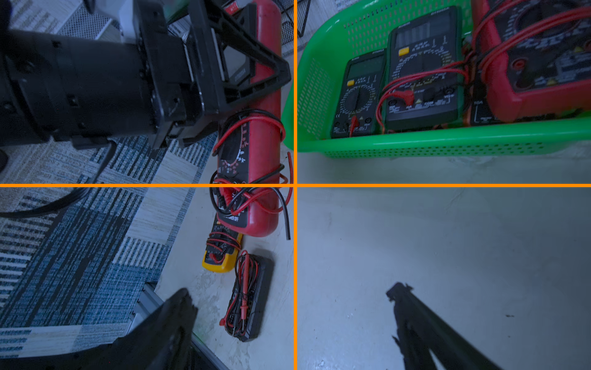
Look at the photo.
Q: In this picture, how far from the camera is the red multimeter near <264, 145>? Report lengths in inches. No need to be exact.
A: 6
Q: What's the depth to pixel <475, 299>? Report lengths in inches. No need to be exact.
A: 8
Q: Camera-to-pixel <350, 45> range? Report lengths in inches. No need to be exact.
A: 16
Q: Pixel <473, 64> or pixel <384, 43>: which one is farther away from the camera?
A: pixel <384, 43>
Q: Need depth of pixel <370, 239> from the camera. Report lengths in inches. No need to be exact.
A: 12
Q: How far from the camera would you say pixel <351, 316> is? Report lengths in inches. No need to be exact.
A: 11
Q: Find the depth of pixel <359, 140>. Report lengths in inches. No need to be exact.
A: 10
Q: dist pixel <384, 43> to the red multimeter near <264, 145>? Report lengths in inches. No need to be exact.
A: 14
